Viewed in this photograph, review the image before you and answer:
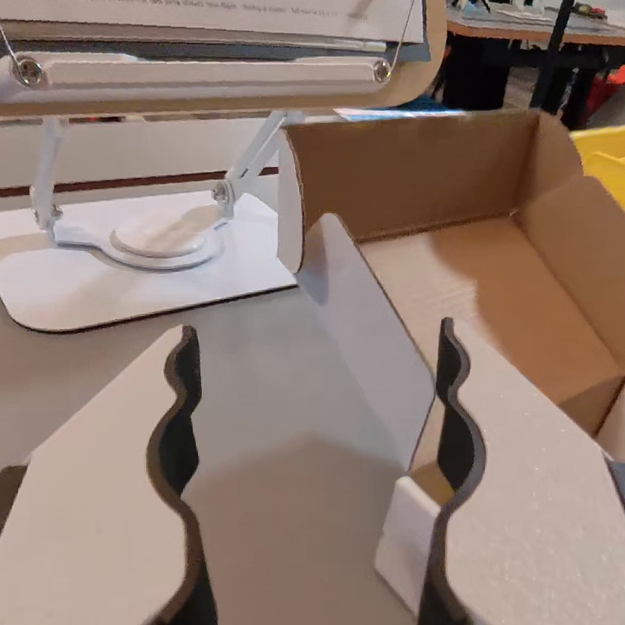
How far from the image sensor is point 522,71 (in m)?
5.139

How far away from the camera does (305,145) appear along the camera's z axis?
23.6cm

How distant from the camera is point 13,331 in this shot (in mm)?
349

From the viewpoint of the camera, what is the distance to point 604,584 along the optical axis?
0.069 m

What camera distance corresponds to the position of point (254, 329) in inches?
15.03

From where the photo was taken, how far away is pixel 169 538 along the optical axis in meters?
0.077

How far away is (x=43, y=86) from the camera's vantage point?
27.2 cm

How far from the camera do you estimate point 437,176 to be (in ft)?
0.940
